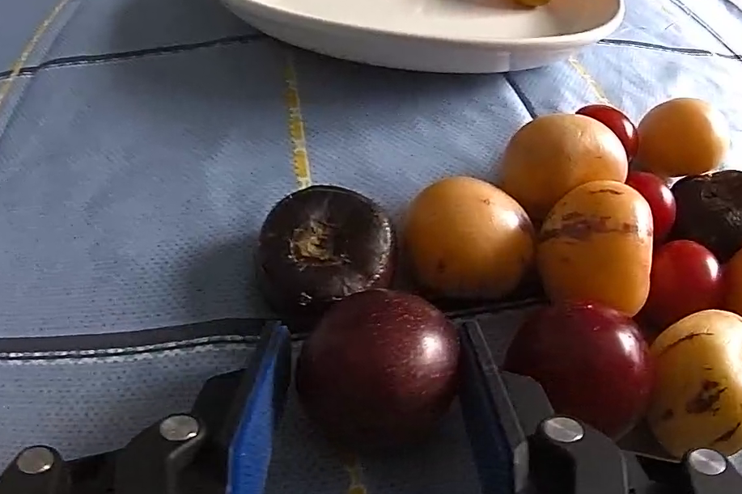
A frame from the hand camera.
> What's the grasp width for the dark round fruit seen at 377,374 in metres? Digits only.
0.036
